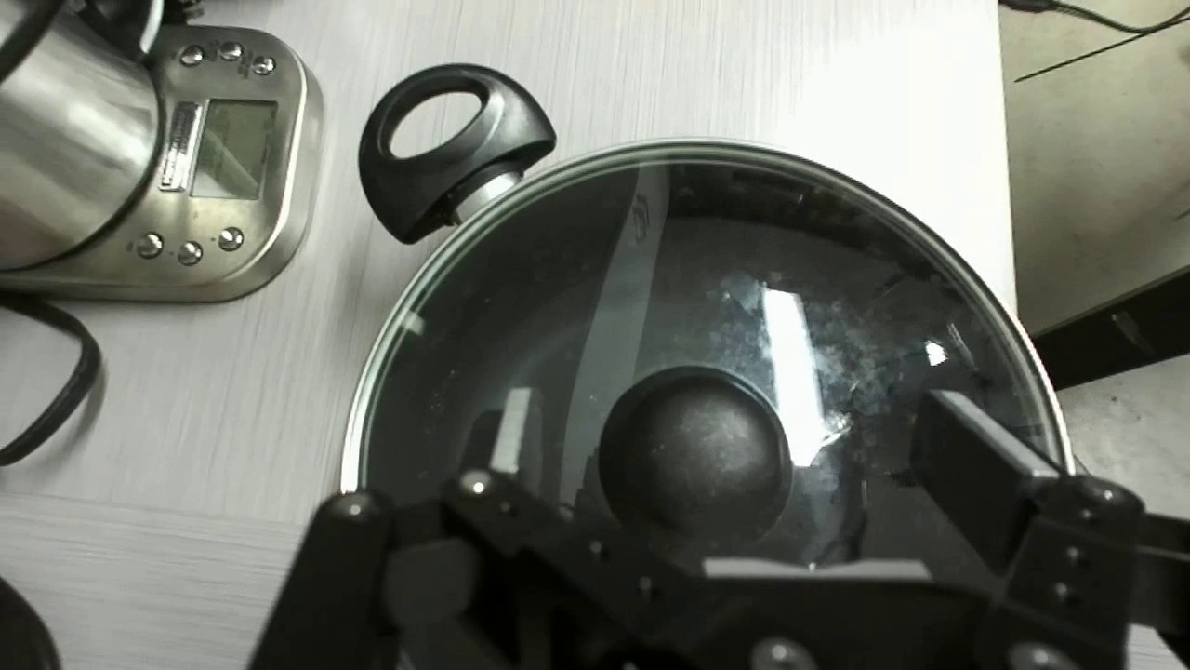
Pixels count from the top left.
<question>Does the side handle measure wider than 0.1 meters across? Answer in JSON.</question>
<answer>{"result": false}</answer>
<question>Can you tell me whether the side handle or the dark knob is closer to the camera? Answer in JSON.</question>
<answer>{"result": "dark knob"}</answer>
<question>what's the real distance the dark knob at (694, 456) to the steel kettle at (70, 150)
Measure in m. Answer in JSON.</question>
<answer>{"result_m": 0.348}</answer>
